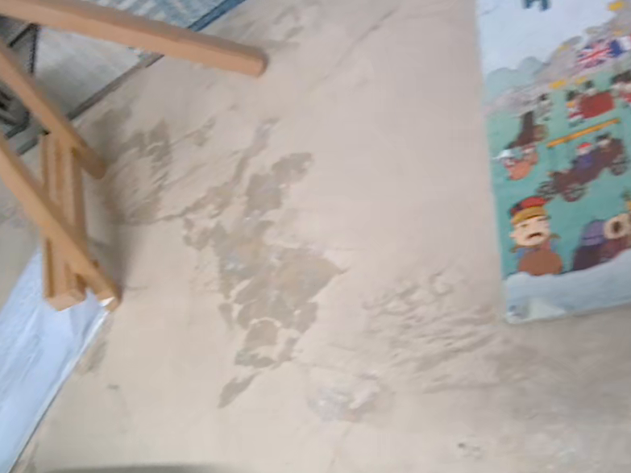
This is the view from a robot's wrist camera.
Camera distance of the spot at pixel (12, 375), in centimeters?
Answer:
51.6 cm
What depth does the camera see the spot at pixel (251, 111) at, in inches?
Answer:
17.8 in
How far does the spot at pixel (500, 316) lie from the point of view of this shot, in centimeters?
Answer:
27.2 cm
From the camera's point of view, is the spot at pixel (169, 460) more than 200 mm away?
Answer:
Yes
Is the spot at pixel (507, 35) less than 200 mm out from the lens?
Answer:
No
